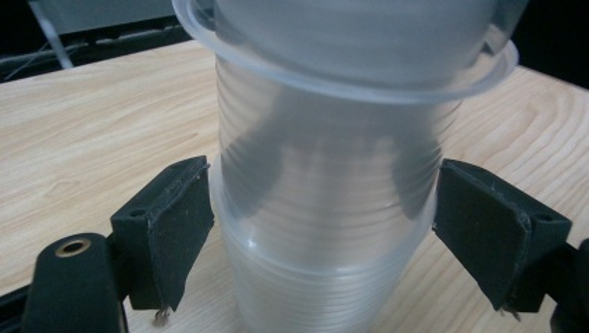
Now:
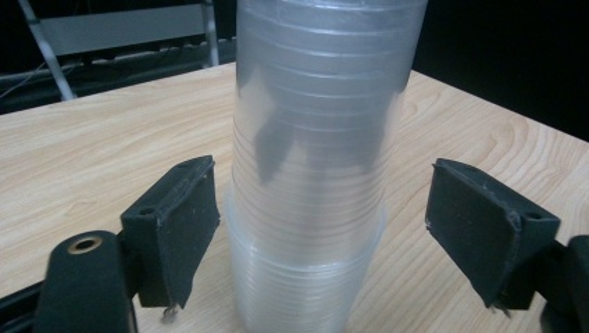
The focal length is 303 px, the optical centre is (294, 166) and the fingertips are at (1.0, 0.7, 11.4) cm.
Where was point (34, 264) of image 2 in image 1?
[5, 253]
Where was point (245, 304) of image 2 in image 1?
[247, 307]
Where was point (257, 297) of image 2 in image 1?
[259, 302]
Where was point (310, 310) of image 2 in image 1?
[327, 317]
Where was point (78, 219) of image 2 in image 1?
[59, 201]
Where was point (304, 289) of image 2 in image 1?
[319, 293]
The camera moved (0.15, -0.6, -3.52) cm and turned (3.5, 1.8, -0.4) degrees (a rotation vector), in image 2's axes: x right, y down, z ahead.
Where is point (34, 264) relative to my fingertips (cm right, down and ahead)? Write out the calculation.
Match in image 1: (5, 253)
Lens distortion: small
Corrected for the turn = (5, 253) rotated by (-3.5, -1.8, 0.4) degrees = (-21, 274)
Disparity in x = -21 − 34 = -55 px
Pixels from centre = -21 − 294 = -315 px
Depth = (focal length × move right − pixels from centre × move ahead) / disparity = (303 × 0.15 − (-315) × (-3.52)) / (-55) = (45.45 − 1108.8) / (-55) = -1063.35 / (-55) = 19.3 cm
Right of the camera ≈ -16.8 cm
Down from the camera ≈ 6.3 cm
Offset = (right, down, depth) − fingertips = (-16.8, 6.3, 19.3) − (1.0, 0.7, 11.4) = (-17.8, 5.6, 7.9) cm
Between the fingers? no
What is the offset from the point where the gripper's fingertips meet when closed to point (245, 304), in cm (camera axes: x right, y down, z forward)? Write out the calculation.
Match in image 1: (247, 307)
Lens distortion: small
Corrected for the turn = (247, 307) rotated by (-3.5, -1.8, 0.4) degrees = (234, 331)
Disparity in y = 331 − 304 = 27 px
Pixels from centre = 331 − 166 = 165 px
Depth = (focal length × move down − pixels from centre × move ahead) / disparity = (303 × (-0.6) − 165 × (-3.52)) / 27 = (-181.8 − (-580.8)) / 27 = 399 / 27 = 14.8 cm
Right of the camera = (x − centre x) × depth / focal length = (245 − 294) × 14.8 / 303 = -2.4 cm
Down from the camera = (y − centre y) × depth / focal length = (304 − 166) × 14.8 / 303 = 6.7 cm
Offset = (right, down, depth) − fingertips = (-2.4, 6.7, 14.8) − (1.0, 0.7, 11.4) = (-3.4, 6.0, 3.4) cm
Between the fingers? no
